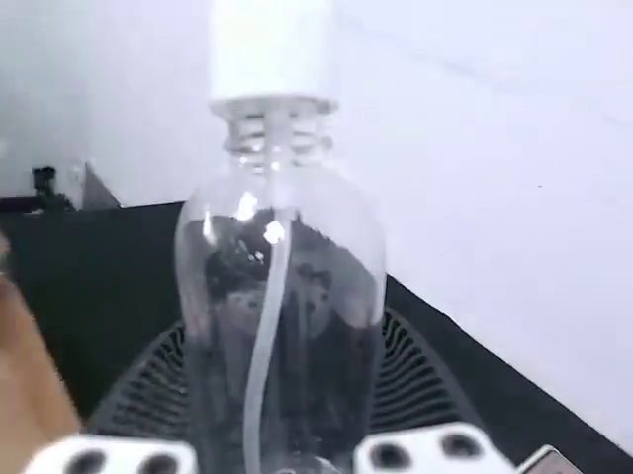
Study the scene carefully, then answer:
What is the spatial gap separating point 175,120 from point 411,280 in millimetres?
546

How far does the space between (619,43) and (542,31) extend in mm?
60

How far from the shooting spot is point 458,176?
1.473 ft

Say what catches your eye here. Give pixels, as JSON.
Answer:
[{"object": "capped spray bottle", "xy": [282, 246]}]

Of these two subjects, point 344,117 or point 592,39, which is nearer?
point 592,39

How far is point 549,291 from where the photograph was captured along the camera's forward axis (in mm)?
404

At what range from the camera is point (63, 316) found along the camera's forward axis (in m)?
0.317

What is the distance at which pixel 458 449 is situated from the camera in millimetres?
77

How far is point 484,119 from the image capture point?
1.385 feet

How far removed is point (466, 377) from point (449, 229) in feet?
0.507

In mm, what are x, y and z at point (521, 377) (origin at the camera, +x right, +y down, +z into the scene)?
(181, 124, 386)

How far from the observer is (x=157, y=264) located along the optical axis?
0.393m

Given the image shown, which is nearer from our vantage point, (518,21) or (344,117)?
(518,21)

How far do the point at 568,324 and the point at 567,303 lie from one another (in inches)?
0.72

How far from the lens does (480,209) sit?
0.438 m

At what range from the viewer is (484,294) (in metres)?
0.445

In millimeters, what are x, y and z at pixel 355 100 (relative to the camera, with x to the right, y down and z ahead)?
(52, -154, 522)
